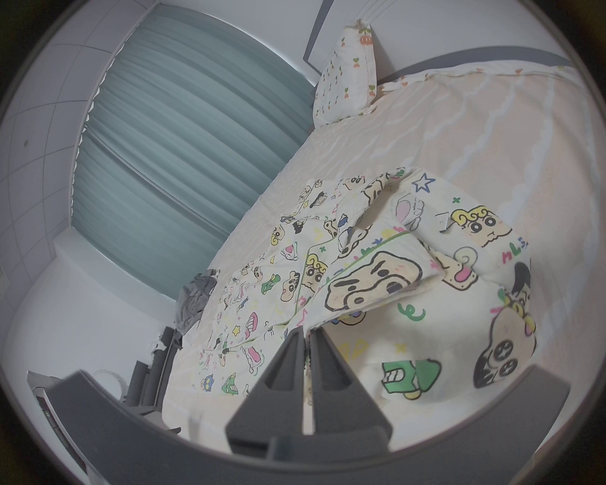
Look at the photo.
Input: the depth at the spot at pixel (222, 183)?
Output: Around 56.3 in.
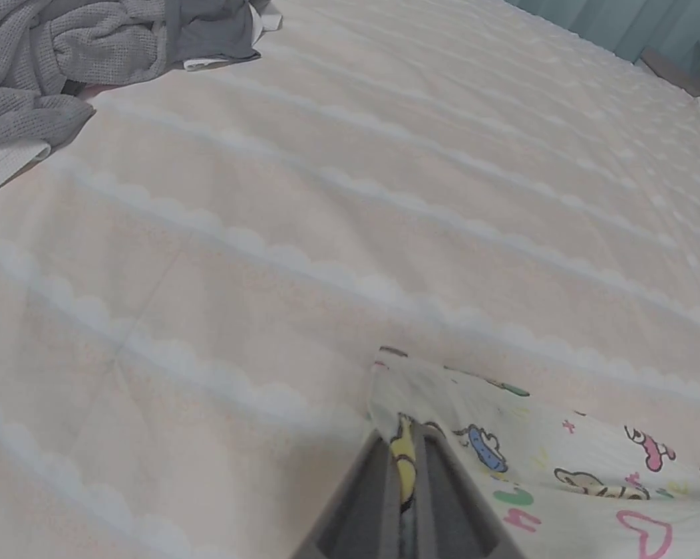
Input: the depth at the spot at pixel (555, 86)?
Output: Around 15.8 in.
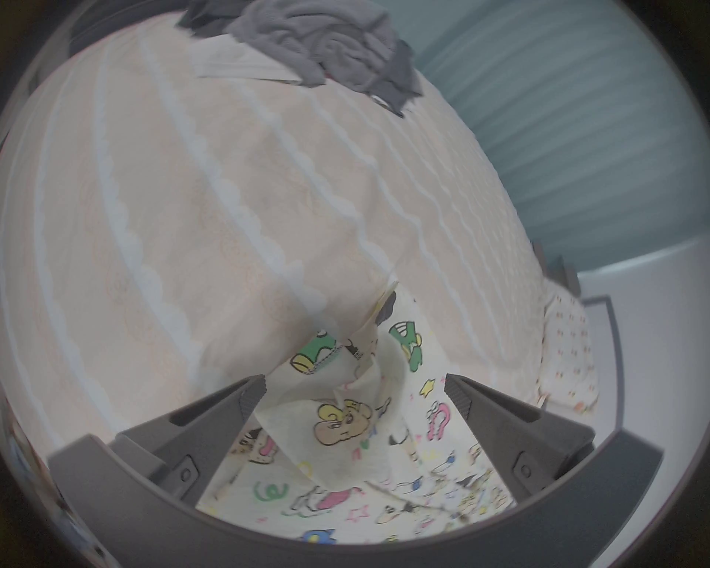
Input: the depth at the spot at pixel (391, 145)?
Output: Around 9.5 in.
